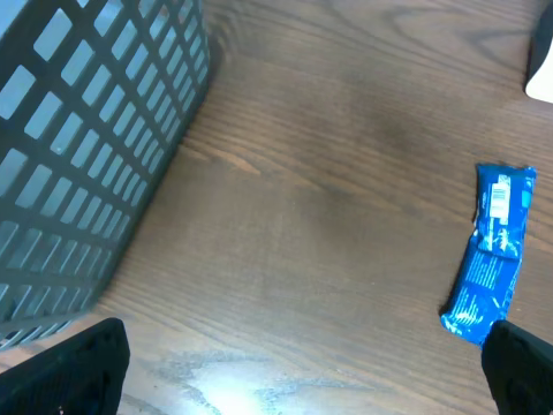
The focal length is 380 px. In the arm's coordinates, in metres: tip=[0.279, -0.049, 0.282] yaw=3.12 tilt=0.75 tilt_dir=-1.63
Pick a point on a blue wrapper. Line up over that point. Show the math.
Blue wrapper: at (493, 255)
Where the gripper would land: (291, 324)
Gap right in the picture ≈ 0.203 m
Gap up in the picture ≈ 0.067 m
Picture right, in the arm's axes = (cos(yaw), sin(yaw)) = (cos(3.12), sin(3.12)) = (-1.000, 0.022)
Picture up, in the arm's axes = (-sin(yaw), cos(yaw)) = (-0.022, -1.000)
Move = gap right × picture right + gap up × picture up = 0.203 × (-1.000, 0.022) + 0.067 × (-0.022, -1.000) = (-0.204, -0.063) m
New position = tip + move = (0.279, -0.049) + (-0.204, -0.063) = (0.075, -0.112) m
Distance to move = √((-0.204)² + (-0.063)²) = 0.214 m
Already lined up (within 0.02 m)? 0.214 ≥ 0.02, so no
